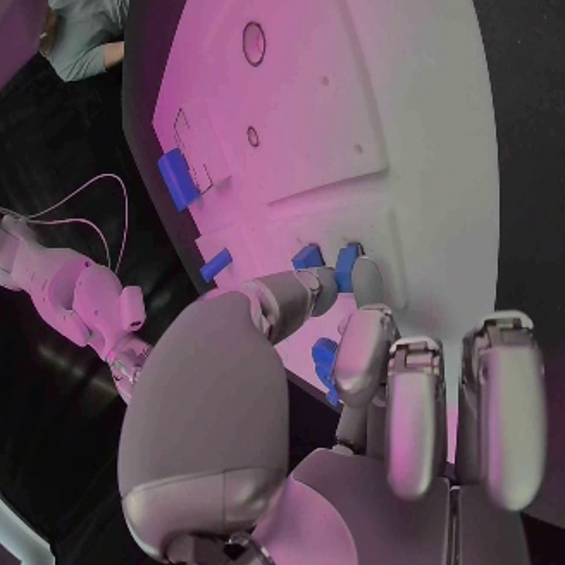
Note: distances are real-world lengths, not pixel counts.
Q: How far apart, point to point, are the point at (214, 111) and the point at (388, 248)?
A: 6.7 inches
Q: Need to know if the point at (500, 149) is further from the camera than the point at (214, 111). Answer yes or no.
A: No
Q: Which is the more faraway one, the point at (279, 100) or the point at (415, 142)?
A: The point at (279, 100)
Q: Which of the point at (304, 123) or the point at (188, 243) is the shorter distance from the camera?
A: The point at (304, 123)
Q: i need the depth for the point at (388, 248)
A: 4.6 inches
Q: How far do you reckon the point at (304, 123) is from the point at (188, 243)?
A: 14.8 inches
